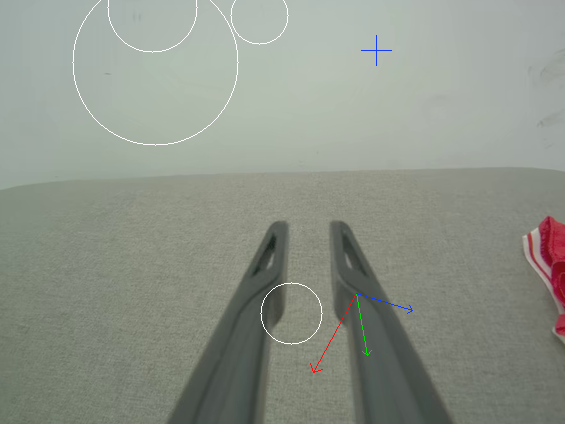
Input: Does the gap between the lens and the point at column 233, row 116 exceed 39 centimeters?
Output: yes
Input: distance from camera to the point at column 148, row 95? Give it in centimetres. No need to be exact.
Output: 68 centimeters
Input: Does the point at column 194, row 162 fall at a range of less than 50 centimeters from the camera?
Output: no
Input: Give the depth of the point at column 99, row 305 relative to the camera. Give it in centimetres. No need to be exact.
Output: 31 centimeters
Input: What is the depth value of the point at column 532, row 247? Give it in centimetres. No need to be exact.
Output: 28 centimeters
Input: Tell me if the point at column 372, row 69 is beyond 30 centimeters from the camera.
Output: yes
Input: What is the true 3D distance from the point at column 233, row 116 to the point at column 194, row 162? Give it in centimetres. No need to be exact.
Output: 15 centimeters
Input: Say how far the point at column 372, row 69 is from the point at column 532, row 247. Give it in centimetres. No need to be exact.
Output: 41 centimeters
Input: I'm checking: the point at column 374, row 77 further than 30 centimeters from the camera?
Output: yes
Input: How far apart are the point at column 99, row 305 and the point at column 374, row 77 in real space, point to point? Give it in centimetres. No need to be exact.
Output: 54 centimeters
